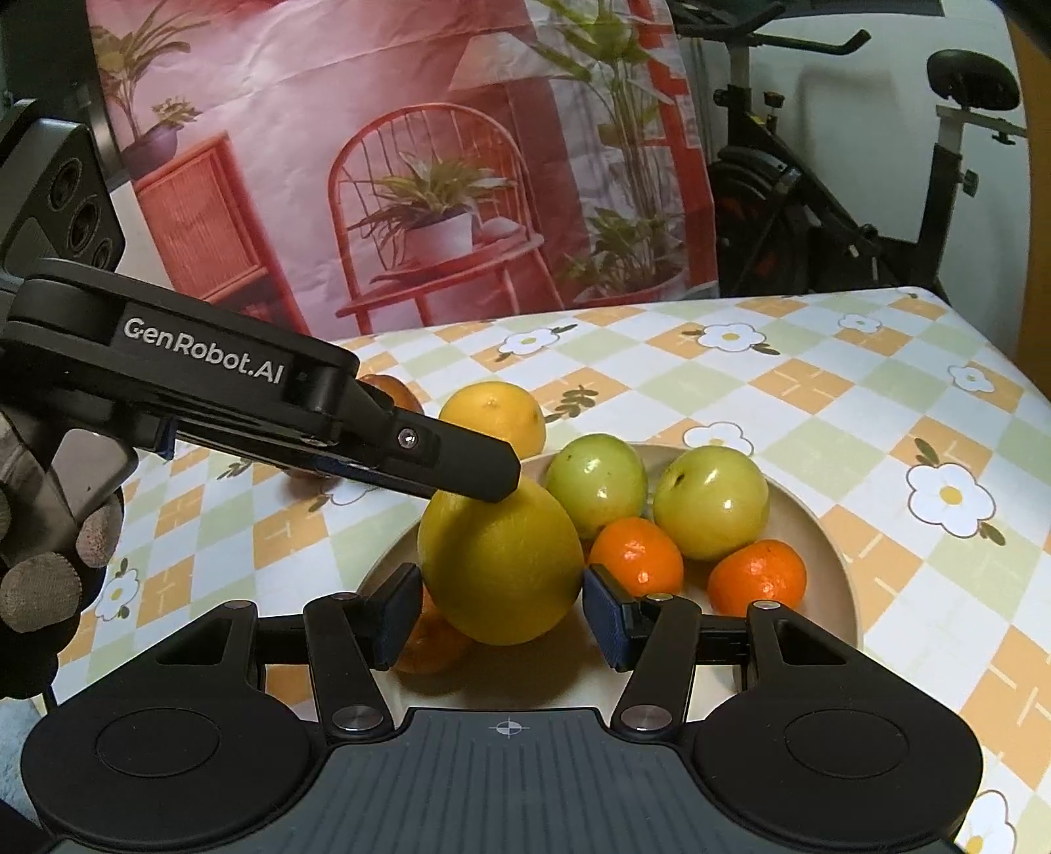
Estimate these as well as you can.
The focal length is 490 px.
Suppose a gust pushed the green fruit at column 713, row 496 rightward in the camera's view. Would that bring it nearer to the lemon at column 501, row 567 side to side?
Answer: no
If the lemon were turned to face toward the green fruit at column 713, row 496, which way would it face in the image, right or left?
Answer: right
